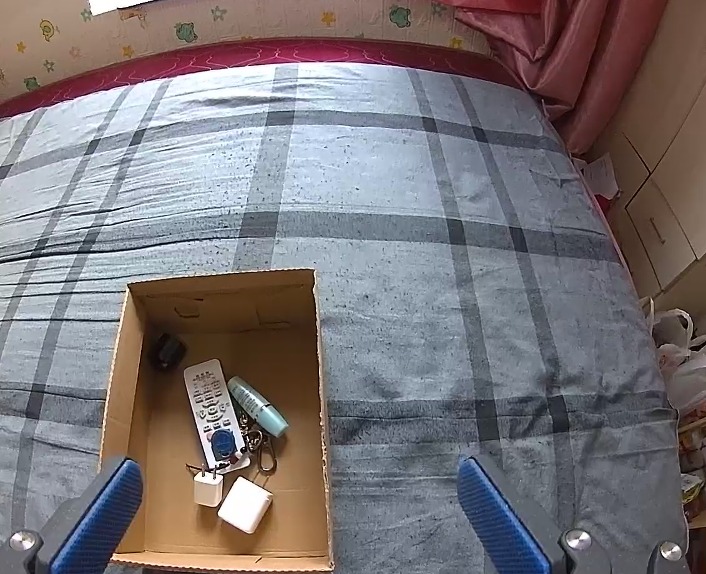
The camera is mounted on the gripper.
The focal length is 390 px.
The range from the camera to the spot at x=412, y=132 is 73.6 cm.
From where the picture was taken, the spot at x=405, y=530 is about 35.5 cm away.
Taking depth into account, the spot at x=412, y=132 and the spot at x=117, y=523 are 78.4 cm apart.
The distance between the lens and the spot at x=216, y=36 is 105.5 cm.
Ranking the spot at x=117, y=523 and the spot at x=345, y=131 by depth, the farther comes out as the spot at x=345, y=131.
As the crow flies, the spot at x=490, y=433 to the spot at x=345, y=131 is 59.2 cm.
